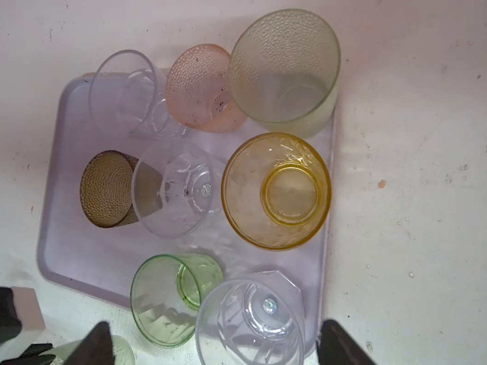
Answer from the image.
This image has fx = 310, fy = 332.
(1) The tray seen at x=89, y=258 — left of the gripper or not? Return JSON.
Solution: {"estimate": true}
(2) Along the approach vector, what's the offset from the TCP to the tray in millimeters? Return JSON.
Solution: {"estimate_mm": 251}
